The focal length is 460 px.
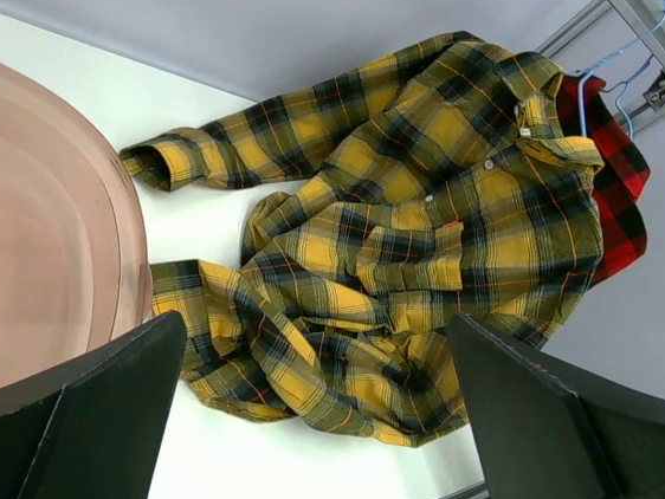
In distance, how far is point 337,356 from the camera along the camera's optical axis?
58.9 centimetres

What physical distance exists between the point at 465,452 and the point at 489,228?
364 mm

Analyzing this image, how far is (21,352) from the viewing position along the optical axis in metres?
0.407

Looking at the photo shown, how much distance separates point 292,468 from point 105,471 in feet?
1.573

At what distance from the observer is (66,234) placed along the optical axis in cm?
47.4

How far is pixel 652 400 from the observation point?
0.256 feet

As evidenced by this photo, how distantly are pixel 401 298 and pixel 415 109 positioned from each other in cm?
27.4

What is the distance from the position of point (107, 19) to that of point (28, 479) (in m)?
0.754

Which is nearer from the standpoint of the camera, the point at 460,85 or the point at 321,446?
the point at 321,446

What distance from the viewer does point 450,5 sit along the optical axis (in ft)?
2.622

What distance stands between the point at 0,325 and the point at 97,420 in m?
0.410

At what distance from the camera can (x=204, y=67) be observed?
784 millimetres

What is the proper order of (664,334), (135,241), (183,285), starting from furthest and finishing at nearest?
(664,334) > (183,285) > (135,241)

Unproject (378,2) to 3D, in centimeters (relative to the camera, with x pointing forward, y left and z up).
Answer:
(75.9, -7.4, 40.2)

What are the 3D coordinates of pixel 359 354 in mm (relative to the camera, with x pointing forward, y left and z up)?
(594, -34, -135)

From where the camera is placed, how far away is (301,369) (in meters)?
0.490

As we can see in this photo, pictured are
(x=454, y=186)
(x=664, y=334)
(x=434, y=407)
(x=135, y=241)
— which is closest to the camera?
(x=135, y=241)

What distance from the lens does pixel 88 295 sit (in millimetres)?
446

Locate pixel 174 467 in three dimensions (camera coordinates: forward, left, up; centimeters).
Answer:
(44.5, 15.6, -21.6)

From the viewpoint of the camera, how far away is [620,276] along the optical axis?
0.806m

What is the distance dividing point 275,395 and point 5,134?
38.3 centimetres

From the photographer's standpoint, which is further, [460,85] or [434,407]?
[460,85]

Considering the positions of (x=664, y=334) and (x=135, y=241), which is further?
(x=664, y=334)
